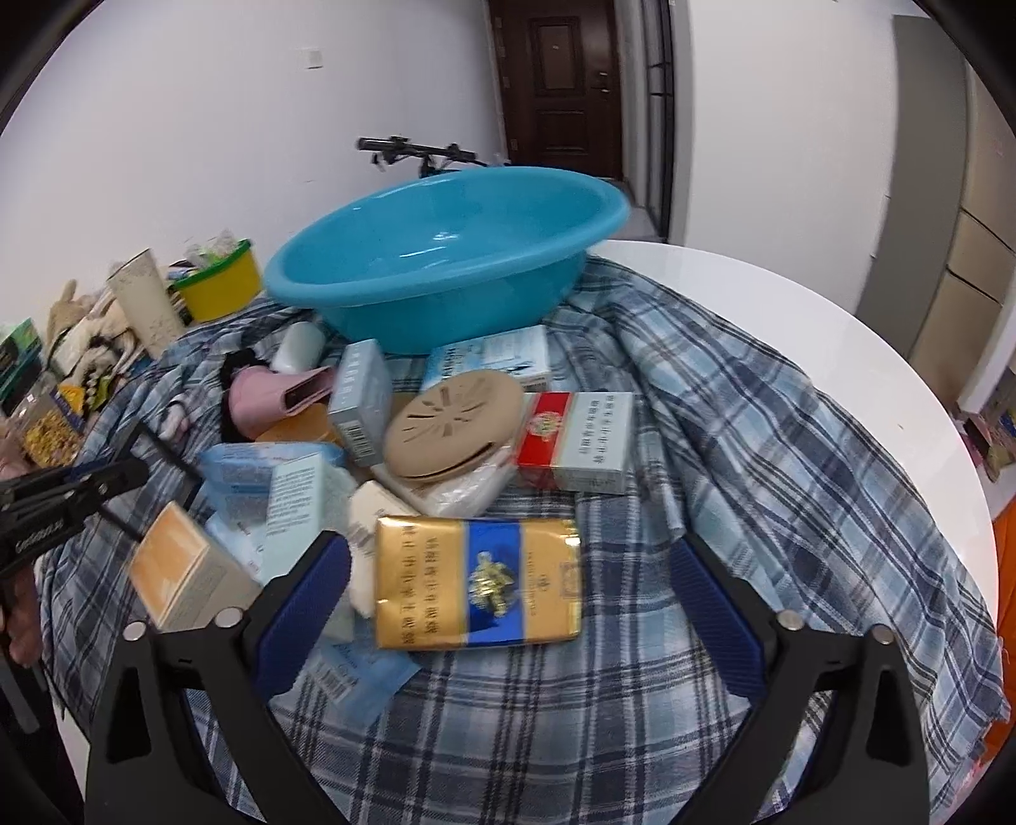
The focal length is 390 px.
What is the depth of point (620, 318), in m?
0.276
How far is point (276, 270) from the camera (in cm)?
28.5
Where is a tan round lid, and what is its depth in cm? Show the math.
Location: (449, 428)
Edge pixels: (388, 468), (520, 384)
Size in pixels = √((520 - 388)² + (468 - 384)²) = 156 px
Real size ≈ 7.8 cm
Depth = focal length · real size / size in pixels = 390 · 7.8 / 156 = 19.5 cm
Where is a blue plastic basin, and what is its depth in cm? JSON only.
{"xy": [474, 242], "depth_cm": 44.9}
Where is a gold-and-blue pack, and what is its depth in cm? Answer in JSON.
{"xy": [453, 582], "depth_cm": 13.8}
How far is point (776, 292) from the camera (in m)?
0.359
